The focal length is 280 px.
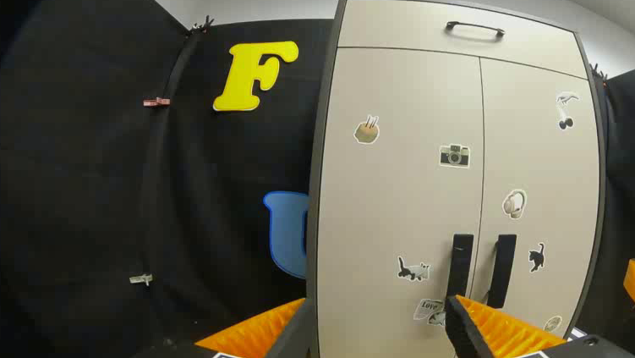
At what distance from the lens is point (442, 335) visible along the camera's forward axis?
0.369 metres

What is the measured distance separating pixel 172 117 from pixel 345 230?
85.6 centimetres

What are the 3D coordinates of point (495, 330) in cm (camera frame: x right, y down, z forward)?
(7.4, 7.9, 8.3)

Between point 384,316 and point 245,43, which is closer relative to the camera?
point 384,316

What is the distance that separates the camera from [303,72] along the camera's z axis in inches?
34.34

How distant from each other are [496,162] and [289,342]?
40.9cm

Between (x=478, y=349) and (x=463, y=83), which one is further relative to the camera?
(x=463, y=83)

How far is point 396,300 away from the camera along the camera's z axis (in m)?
0.391

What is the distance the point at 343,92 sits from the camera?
0.425 meters

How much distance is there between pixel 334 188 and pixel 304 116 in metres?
0.503

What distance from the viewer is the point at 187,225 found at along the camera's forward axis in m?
0.890

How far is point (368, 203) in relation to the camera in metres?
0.406

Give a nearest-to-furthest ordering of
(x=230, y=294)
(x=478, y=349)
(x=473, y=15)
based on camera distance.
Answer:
(x=478, y=349), (x=473, y=15), (x=230, y=294)

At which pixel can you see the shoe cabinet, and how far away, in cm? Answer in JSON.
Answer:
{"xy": [431, 204], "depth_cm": 38.3}

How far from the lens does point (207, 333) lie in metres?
0.891

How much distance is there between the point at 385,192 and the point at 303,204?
18.16 inches

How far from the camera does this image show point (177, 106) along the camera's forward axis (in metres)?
0.909

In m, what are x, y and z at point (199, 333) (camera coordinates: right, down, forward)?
(-0.546, 0.721, 0.891)
